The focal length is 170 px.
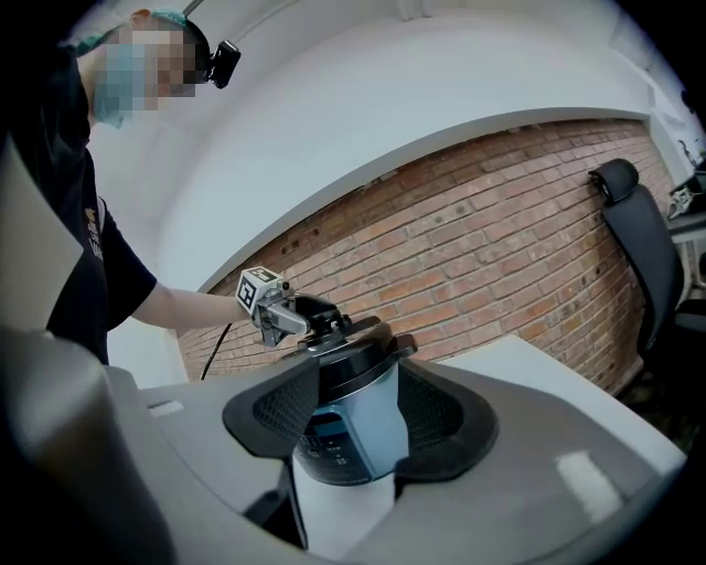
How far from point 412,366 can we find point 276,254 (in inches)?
32.04

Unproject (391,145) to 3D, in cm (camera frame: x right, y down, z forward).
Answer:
(11.6, -42.5, 43.6)

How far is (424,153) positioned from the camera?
478 mm

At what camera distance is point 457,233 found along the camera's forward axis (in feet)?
1.62

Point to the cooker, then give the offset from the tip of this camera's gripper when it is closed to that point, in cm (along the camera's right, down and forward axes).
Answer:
(345, 426), offset (-0.3, 11.4, 4.7)

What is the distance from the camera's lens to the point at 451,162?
0.49m

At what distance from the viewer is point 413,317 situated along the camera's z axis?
54.0 centimetres

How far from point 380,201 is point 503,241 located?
1.499 ft

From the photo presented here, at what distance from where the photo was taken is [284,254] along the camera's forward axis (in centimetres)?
75.1

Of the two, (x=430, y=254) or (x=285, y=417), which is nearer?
(x=285, y=417)

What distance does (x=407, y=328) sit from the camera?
545 mm

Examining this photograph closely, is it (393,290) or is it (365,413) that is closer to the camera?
(365,413)

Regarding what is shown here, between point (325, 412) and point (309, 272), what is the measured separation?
1.926 ft

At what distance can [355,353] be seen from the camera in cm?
19.6

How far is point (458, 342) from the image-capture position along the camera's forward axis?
1.580 feet

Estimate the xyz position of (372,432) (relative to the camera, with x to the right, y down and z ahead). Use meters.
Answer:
(0.023, 0.193, 0.167)

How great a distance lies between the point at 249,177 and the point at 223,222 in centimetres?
28.7

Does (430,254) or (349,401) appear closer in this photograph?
(349,401)
